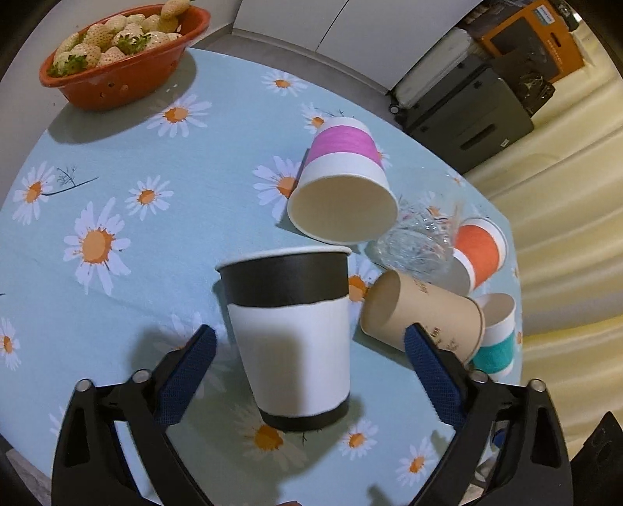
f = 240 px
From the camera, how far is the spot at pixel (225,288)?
roughly 11.3cm
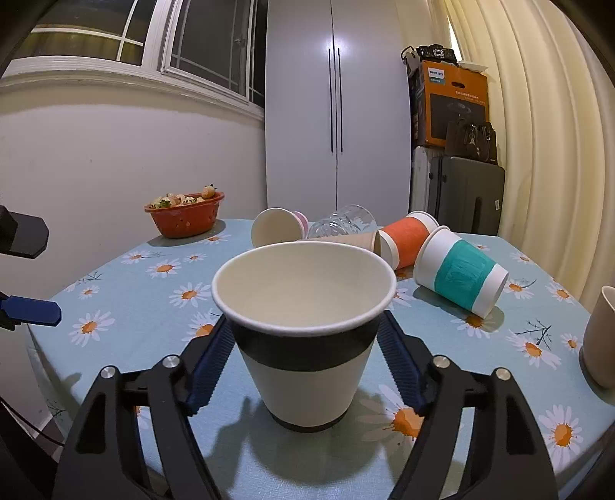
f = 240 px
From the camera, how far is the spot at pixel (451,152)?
roughly 96.4cm
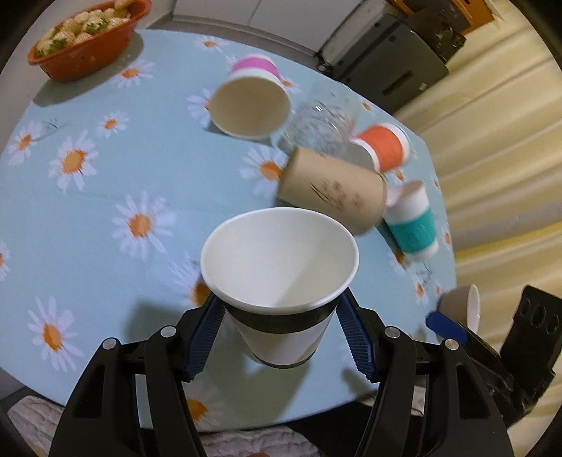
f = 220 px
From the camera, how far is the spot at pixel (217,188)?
roughly 18.2cm
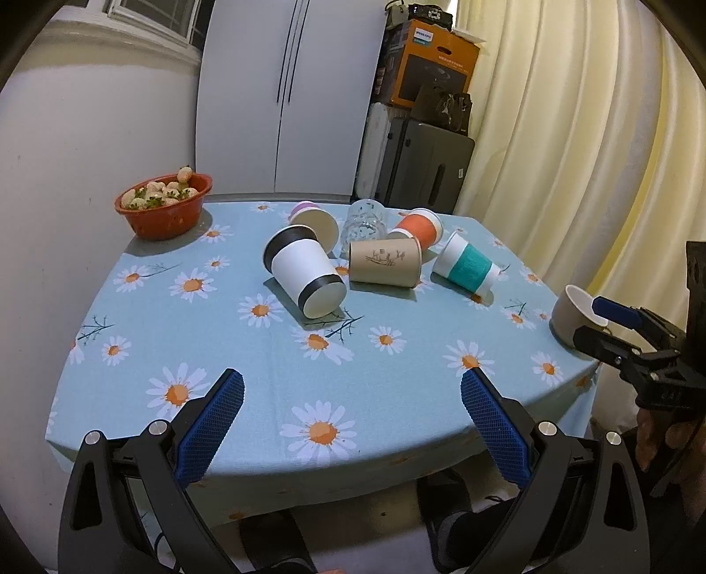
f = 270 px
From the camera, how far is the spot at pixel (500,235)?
roughly 113.8cm
